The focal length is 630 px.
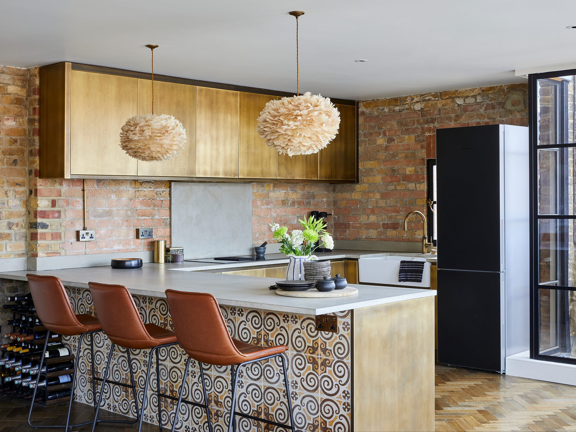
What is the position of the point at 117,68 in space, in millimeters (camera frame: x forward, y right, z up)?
(5325, -1441, 1243)

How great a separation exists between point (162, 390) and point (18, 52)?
2723 millimetres

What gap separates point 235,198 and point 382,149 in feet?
5.91

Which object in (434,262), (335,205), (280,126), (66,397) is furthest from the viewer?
(335,205)

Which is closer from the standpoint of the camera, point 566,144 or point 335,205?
point 566,144

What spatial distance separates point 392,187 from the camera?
717cm

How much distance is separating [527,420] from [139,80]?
13.2 feet

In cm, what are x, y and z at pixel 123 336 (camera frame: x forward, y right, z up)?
(361, -94, -69)

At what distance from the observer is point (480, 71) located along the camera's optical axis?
5.62 metres

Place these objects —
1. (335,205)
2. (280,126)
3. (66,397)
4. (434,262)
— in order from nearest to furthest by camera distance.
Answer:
(280,126) < (66,397) < (434,262) < (335,205)

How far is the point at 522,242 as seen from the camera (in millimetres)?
5574

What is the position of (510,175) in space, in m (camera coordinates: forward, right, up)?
(5.44, 1.90, 0.34)

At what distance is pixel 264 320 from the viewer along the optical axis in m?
3.76

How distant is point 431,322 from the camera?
150 inches

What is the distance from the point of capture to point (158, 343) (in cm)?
353

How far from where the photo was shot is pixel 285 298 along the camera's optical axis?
3.42m

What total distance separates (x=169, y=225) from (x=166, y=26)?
2.49m

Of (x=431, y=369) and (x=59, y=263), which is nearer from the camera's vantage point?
(x=431, y=369)

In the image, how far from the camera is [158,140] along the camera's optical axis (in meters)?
4.27

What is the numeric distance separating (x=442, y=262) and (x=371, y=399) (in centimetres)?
252

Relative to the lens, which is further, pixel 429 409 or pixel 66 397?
pixel 66 397

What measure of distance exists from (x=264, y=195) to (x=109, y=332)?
145 inches

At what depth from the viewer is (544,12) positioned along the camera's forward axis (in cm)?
390
